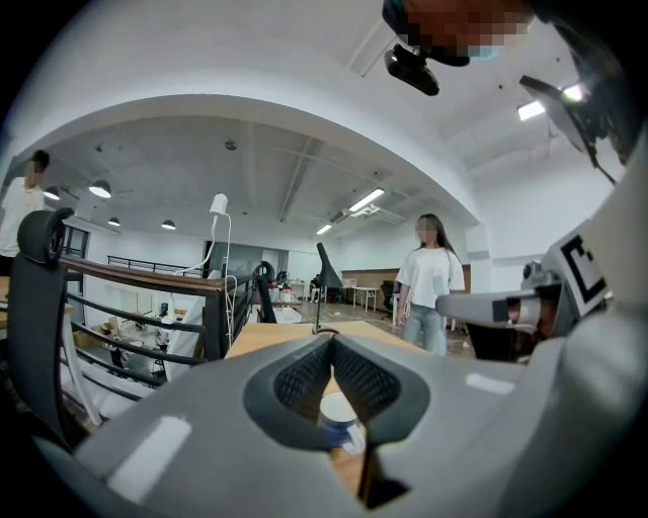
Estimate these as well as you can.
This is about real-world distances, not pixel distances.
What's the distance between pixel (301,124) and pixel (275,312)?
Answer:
~1.62 m
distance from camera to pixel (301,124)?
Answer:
Close to 0.91 m.
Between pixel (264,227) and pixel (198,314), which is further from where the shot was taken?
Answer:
Pixel (264,227) is the farther one.
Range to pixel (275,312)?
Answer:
I'd say 1.41 m.
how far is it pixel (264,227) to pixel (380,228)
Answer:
Looks like 3.99 m.
